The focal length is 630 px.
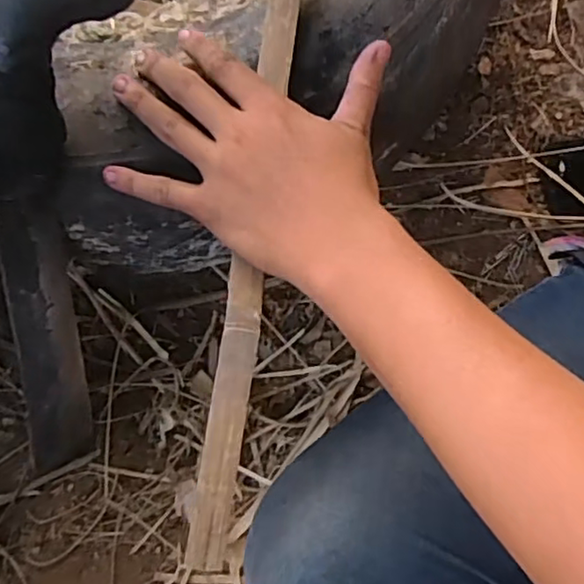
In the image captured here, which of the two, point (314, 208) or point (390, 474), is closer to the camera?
point (314, 208)

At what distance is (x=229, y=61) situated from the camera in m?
0.33

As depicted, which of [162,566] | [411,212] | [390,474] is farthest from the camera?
[411,212]

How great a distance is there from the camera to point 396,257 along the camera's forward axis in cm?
28.4

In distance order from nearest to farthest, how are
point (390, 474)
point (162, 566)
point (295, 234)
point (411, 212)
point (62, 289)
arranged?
point (295, 234)
point (390, 474)
point (62, 289)
point (162, 566)
point (411, 212)

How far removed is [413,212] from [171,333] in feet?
0.78

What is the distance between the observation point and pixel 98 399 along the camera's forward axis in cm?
53.0

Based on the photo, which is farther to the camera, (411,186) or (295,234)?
(411,186)

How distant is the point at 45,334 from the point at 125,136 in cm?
14.8

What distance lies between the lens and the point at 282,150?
1.045 feet

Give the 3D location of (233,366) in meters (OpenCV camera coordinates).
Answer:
(-0.030, 0.039, 0.342)

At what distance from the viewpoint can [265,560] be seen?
36.4 centimetres

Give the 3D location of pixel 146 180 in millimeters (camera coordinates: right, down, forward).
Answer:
(-79, -61, 350)

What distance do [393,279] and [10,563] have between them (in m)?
0.40

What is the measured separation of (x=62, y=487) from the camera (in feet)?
1.70

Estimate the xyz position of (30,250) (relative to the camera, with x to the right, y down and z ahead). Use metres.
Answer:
(-0.153, -0.025, 0.385)

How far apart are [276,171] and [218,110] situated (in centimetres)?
4.8

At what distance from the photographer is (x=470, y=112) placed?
582 mm

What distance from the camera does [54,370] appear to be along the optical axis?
0.45 meters

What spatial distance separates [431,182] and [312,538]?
13.04 inches

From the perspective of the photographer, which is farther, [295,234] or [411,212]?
[411,212]

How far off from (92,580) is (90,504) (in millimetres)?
54

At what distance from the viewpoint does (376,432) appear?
0.39 m
